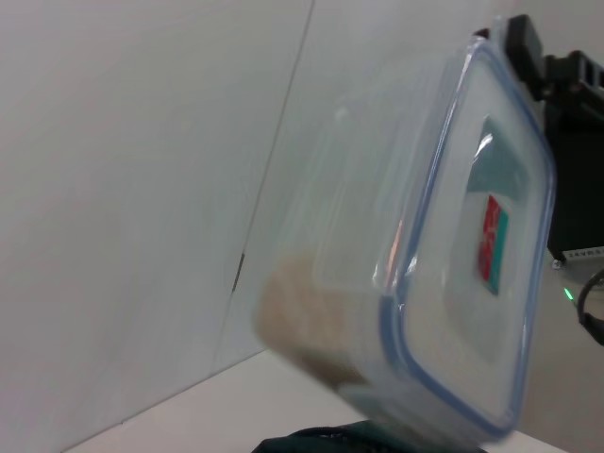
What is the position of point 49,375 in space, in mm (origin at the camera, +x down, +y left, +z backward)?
(99, 167, -394)

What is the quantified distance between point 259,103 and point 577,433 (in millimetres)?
1440

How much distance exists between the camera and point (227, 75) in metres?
0.462

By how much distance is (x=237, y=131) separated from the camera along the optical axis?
503 mm

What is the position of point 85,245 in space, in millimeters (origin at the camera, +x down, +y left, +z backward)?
(11, 139, -383)

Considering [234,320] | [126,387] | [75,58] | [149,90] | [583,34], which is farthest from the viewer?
[583,34]

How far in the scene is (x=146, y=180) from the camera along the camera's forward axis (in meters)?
0.416

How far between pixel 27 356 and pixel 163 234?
13.3cm

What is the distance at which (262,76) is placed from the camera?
1.673 ft

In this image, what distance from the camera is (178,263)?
48.9 cm

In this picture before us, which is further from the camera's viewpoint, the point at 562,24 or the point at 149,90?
the point at 562,24

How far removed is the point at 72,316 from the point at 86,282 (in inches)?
0.98

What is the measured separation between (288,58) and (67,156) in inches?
10.28

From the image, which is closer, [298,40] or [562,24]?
[298,40]

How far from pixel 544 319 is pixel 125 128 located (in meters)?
1.432

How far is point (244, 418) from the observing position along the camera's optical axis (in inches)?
22.10

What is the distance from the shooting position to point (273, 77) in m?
0.527

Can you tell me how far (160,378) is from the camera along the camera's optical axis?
0.529 metres

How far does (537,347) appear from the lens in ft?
5.099

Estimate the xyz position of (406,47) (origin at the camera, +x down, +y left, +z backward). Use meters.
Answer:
(-0.261, -0.159, -0.831)

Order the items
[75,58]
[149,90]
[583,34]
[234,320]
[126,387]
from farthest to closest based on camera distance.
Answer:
[583,34] > [234,320] > [126,387] > [149,90] > [75,58]

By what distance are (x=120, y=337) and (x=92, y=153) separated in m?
0.160

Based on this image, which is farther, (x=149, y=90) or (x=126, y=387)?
(x=126, y=387)
